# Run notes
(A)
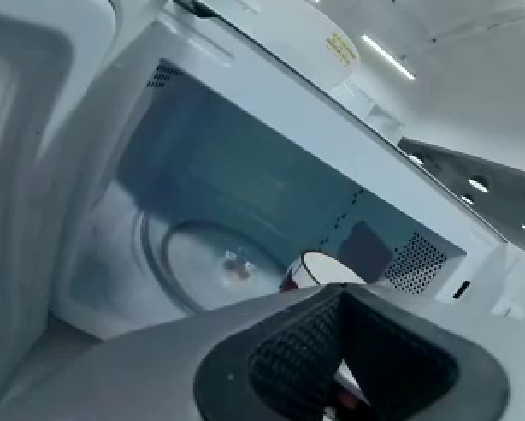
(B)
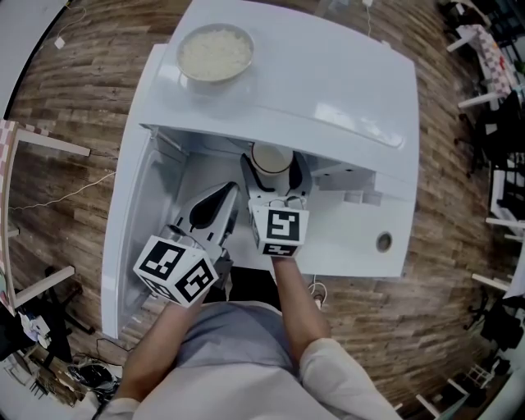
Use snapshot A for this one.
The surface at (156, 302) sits 23 cm from the camera.
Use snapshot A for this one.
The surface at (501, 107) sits 262 cm from the camera.
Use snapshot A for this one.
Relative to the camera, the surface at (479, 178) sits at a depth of 403 cm.
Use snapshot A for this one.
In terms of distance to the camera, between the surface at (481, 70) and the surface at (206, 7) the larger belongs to the surface at (481, 70).
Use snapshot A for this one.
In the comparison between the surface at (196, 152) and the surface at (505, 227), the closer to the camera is the surface at (196, 152).
